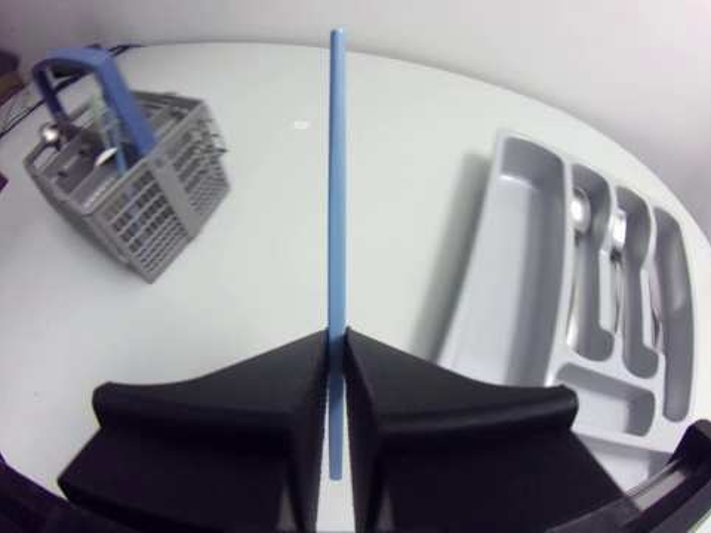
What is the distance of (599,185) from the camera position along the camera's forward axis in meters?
0.309

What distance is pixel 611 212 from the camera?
284 millimetres

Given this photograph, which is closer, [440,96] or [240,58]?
[440,96]

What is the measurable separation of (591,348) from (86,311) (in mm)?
498

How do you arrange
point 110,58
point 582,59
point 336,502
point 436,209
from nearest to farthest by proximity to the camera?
point 110,58
point 336,502
point 436,209
point 582,59

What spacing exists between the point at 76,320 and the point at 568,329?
494 mm

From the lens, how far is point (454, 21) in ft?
1.449

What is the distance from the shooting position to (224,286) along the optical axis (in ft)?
0.960

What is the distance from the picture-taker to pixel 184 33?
0.622 metres

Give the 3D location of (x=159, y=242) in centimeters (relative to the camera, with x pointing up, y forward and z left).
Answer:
(2.0, 26.7, 17.7)

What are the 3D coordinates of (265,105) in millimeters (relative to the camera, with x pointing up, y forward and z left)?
(236, 443, 131)

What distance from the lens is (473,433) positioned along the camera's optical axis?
40 mm

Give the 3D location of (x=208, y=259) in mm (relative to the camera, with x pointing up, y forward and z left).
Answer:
(5, 307, 143)

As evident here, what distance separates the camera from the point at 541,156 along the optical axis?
1.069 feet

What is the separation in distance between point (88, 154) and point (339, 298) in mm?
366

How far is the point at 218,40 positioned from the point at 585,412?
0.935 m

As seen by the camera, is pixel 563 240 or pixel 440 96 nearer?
pixel 563 240

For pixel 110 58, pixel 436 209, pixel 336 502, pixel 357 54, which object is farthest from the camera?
pixel 357 54

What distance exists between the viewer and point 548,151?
1.041 ft

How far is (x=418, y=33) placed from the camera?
485 mm

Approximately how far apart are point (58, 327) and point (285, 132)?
1.215 feet

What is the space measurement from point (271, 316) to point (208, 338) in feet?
0.197
